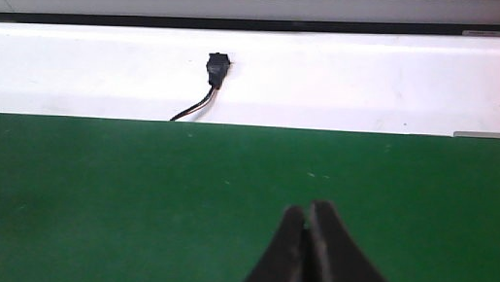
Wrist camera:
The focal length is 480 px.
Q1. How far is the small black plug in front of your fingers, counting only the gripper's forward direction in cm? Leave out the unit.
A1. 39.2

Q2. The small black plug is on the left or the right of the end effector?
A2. left

